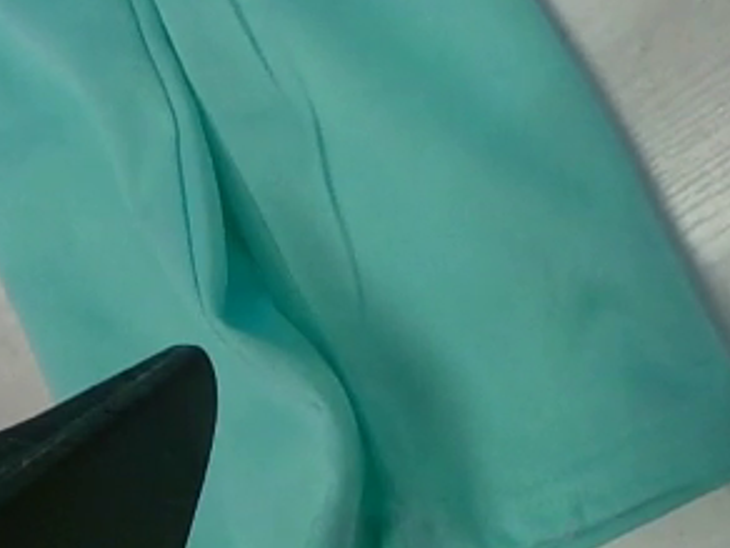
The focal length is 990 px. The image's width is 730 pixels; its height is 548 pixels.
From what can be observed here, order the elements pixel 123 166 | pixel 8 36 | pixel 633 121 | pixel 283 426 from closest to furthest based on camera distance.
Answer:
pixel 633 121, pixel 283 426, pixel 123 166, pixel 8 36

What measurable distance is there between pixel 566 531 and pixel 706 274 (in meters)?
0.071

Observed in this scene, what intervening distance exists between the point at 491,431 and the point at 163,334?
11.9 cm

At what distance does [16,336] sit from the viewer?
0.371 m

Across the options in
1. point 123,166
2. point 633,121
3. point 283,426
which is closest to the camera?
point 633,121

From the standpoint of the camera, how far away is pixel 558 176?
23.3cm

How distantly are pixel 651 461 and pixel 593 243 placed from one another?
5.2 centimetres

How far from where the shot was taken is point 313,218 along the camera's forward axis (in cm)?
27.9

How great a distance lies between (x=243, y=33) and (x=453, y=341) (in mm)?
108

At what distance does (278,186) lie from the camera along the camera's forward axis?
0.925ft

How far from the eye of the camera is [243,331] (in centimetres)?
25.8

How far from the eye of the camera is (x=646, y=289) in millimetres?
221

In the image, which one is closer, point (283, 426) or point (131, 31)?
point (283, 426)

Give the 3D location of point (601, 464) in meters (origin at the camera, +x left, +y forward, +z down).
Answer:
(-0.055, 0.228, 0.045)

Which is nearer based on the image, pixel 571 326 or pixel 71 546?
pixel 71 546

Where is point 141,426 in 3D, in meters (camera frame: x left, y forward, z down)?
(0.027, 0.129, 0.019)

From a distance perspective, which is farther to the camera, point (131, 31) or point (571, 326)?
point (131, 31)

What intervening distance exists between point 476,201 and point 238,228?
0.071 meters

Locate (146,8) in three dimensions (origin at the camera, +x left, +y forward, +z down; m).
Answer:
(0.065, 0.305, -0.080)

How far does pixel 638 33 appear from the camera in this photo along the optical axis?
0.220 meters

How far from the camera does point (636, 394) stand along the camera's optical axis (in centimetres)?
22.1

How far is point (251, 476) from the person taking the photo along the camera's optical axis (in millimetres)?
290

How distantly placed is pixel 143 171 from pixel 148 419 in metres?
0.172
